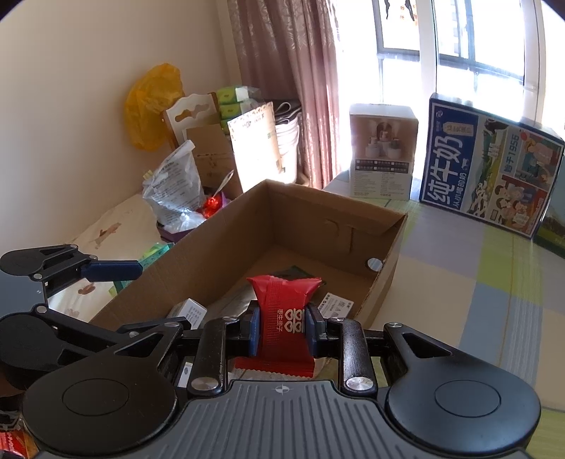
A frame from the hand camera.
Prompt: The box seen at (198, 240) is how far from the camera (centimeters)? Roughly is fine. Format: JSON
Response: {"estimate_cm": 31}

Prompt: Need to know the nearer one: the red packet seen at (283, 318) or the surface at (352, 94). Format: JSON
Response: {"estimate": "red packet seen at (283, 318)"}

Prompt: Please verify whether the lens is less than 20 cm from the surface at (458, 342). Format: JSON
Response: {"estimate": false}

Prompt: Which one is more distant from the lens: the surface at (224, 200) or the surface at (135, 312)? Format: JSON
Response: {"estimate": "surface at (224, 200)"}

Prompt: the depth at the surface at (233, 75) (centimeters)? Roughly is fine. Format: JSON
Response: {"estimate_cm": 164}

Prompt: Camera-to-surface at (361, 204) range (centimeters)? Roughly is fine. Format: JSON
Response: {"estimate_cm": 30}

